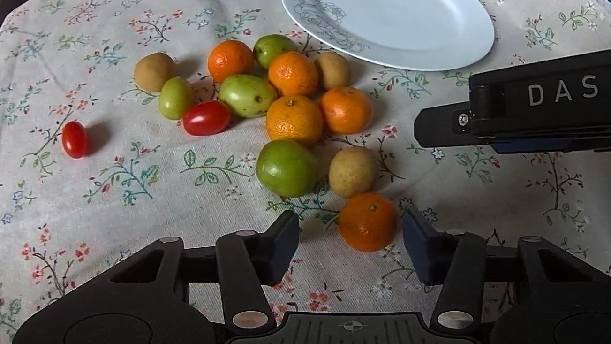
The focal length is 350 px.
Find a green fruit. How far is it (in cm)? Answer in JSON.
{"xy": [286, 165], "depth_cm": 17.2}
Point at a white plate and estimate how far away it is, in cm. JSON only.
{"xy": [388, 11], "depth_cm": 31.5}
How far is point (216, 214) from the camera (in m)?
0.173
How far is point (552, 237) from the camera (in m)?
0.190
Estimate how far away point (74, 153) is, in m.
0.166
